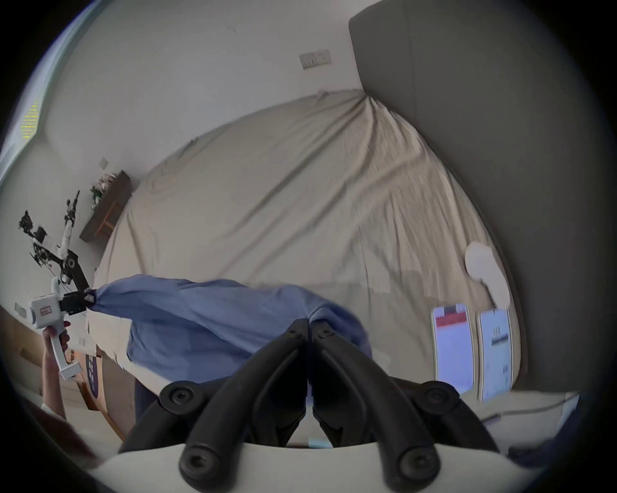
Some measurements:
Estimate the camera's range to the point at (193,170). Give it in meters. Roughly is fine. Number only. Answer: 0.76
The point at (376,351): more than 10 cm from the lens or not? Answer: Yes
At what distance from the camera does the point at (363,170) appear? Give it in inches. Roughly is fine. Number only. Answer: 17
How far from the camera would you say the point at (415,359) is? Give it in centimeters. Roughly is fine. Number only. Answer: 22
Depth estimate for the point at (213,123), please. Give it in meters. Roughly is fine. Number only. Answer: 1.02
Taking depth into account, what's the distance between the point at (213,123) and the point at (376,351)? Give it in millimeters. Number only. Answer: 1547
